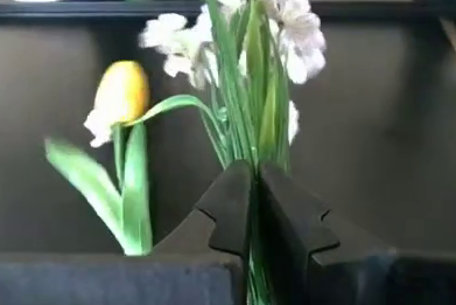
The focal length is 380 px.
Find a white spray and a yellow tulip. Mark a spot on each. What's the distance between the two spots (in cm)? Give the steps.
White spray: pixel (247, 54), depth ~ 12.1 cm
Yellow tulip: pixel (123, 94), depth ~ 27.5 cm
Difference in the image plane ~ 8.0 cm
Depth difference = 27.5 - 12.1 = 15.4 cm
Straight-line distance = sqrt(difference in the image plane**2 + depth difference**2) = sqrt(8.0**2 + 15.4**2) = 17.4 cm
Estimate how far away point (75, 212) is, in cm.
24.4
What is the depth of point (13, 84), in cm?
33.9
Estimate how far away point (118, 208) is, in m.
0.228
